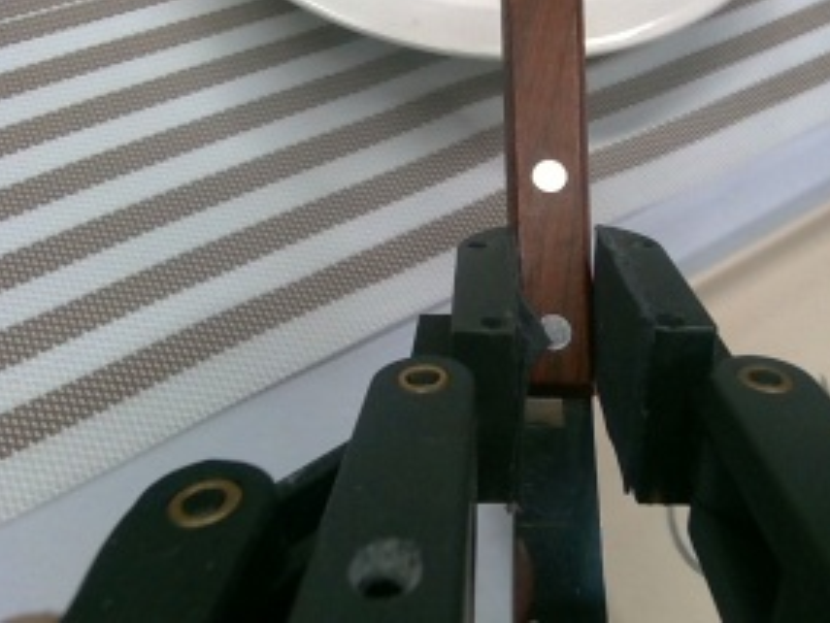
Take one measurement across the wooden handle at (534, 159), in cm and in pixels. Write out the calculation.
Actual size: about 1.3 cm
Edges: (506, 161), (585, 158)
Size in the image = sqrt((585 - 506)^2 + (161 - 158)^2) = 79 px
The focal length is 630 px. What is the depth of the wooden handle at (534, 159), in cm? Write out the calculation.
Distance from the camera = focal length * actual size / size in the image = 630 * 1.3 / 79 = 10.4 cm
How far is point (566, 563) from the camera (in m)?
0.083
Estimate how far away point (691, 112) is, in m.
0.222
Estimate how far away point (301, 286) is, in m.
0.178
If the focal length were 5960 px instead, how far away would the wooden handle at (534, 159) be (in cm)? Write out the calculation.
Distance from the camera = focal length * actual size / size in the image = 5960 * 1.3 / 79 = 98.1 cm
